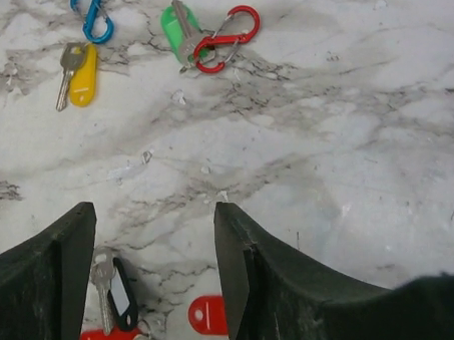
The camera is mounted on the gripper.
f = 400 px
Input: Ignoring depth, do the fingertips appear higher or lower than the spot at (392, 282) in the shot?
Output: Higher
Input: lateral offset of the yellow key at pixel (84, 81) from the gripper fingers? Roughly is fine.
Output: Left: 2 inches
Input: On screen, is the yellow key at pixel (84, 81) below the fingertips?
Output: No
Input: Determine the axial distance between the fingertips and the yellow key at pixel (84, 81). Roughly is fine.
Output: Approx. 6 inches
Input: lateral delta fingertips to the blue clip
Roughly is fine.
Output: Left: 2 inches
